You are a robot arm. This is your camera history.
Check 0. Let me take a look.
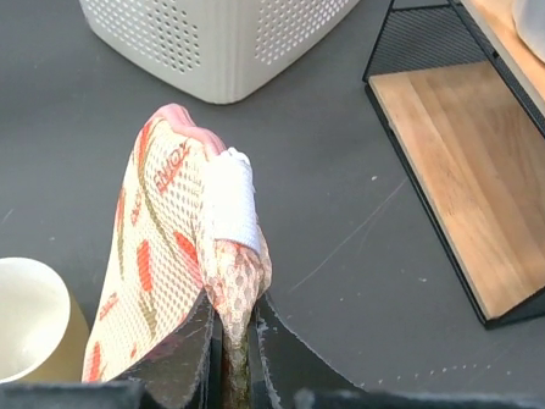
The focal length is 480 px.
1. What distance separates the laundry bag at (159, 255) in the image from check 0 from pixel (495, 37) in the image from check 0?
Estimated: 299 mm.
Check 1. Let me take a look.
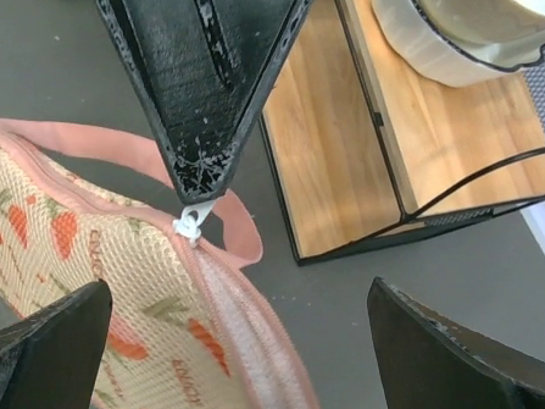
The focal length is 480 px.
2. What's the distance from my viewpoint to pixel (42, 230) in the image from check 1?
Around 189 mm.
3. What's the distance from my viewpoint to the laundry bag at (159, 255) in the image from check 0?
172 mm or so.
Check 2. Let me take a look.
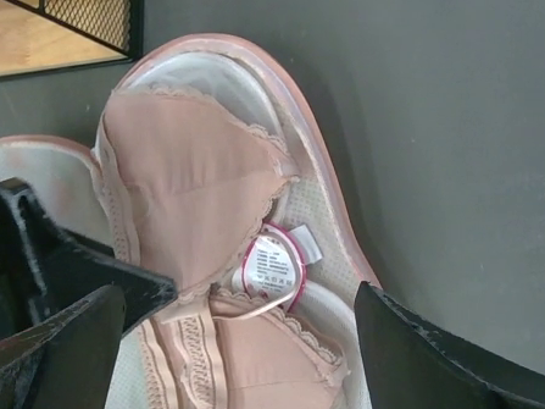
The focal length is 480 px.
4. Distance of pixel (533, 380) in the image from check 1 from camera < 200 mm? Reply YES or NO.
YES
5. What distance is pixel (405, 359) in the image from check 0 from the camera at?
Looks like 385 mm.
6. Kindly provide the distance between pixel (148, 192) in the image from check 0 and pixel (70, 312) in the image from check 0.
I'd say 164 mm.
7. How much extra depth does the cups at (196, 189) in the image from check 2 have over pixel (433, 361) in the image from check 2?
208 mm behind.
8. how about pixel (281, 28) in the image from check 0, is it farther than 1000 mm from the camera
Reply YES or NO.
NO
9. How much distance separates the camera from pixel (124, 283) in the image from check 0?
The depth is 206 mm.
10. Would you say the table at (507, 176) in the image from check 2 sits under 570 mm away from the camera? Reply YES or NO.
YES
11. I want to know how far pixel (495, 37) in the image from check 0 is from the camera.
Pixel (495, 37) in the image from check 0 sits about 349 mm away.
